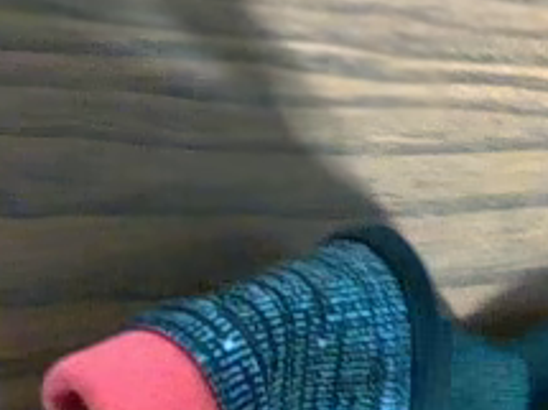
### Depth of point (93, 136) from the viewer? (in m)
0.128 m.

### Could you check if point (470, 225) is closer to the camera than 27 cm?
Yes.

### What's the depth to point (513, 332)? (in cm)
17.6 cm.

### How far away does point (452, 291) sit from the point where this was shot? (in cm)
16.6 cm.

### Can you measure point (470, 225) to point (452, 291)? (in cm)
1.4 cm.

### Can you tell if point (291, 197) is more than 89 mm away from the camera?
Yes.

